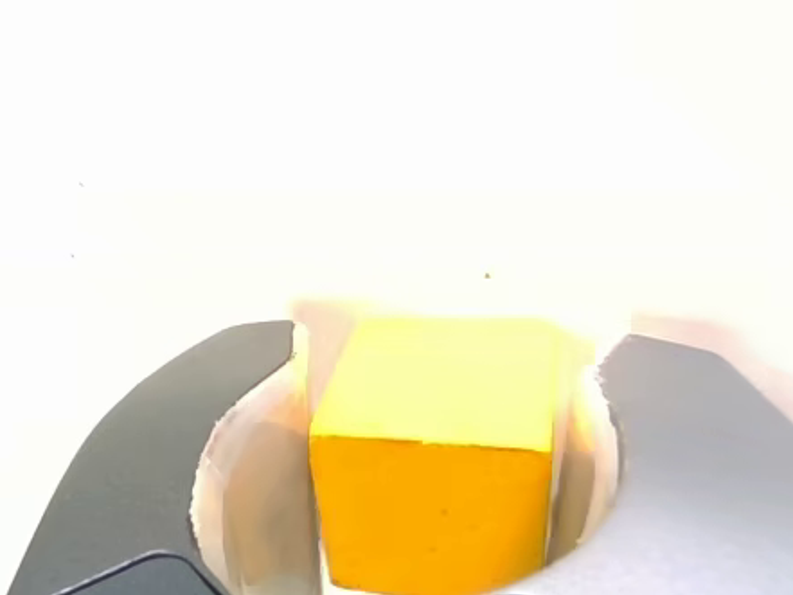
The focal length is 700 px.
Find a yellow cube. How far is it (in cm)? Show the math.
Position in the image: (434, 425)
Endpoints: (311, 459), (551, 459)
Apparent span = 551 − 311 = 240 px
Actual span ≈ 3.6 cm
Depth = focal length × actual span / apparent span = 700 × 3.6 / 240 = 10.5 cm
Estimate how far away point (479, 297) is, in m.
0.140
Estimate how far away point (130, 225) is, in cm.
15.5
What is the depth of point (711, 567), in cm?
6.2
